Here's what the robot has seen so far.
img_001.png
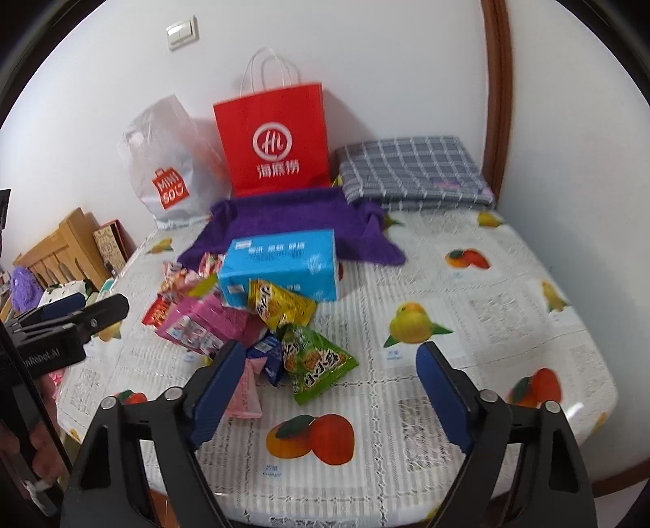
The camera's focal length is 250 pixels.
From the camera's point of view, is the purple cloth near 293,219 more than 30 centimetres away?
Yes

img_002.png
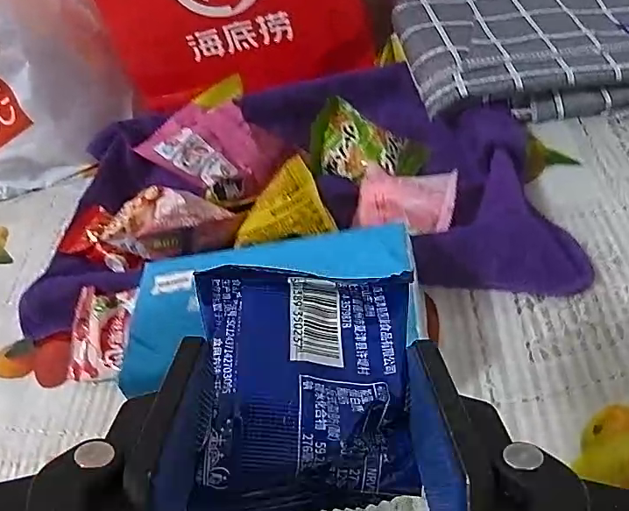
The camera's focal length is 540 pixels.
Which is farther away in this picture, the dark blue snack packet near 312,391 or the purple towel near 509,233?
purple towel

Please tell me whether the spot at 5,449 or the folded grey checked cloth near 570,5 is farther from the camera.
folded grey checked cloth near 570,5

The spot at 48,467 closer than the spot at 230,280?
Yes

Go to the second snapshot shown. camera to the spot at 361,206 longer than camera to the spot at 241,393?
Yes

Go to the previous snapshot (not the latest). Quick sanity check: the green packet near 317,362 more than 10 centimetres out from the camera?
Yes

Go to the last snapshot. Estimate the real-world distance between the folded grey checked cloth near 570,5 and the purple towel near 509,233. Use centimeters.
27.0

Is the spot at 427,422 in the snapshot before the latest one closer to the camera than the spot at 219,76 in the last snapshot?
Yes

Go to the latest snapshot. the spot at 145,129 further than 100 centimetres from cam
No

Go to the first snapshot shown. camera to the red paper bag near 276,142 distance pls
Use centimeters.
46.6

